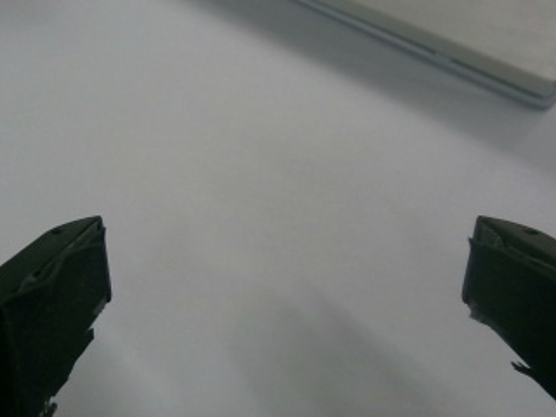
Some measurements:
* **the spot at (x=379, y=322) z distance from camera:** 14.0 cm.
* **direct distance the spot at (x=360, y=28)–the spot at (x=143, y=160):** 16.1 cm.
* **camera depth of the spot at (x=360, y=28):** 24.2 cm.
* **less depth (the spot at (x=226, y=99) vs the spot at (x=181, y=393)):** The spot at (x=181, y=393).
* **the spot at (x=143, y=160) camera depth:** 18.1 cm.
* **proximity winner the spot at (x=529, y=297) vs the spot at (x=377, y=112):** The spot at (x=529, y=297).
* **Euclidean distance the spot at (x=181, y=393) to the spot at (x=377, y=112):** 16.2 cm.
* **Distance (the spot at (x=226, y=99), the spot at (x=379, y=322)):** 13.8 cm.
